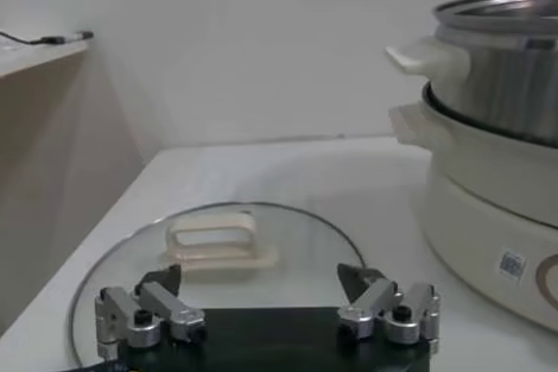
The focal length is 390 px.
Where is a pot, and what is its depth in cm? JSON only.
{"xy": [514, 61], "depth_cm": 23.6}
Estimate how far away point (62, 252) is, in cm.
87.7
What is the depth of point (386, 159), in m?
0.581
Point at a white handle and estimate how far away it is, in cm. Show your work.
Location: (430, 57)
Edge pixels: (390, 58), (469, 58)
Span in pixels = 469 - 390 = 79 px
Physical span ≈ 5.6 cm
Distance from the camera = focal length · physical span / span in pixels = 390 · 5.6 / 79 = 27.6 cm
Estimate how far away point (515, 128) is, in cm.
24.7
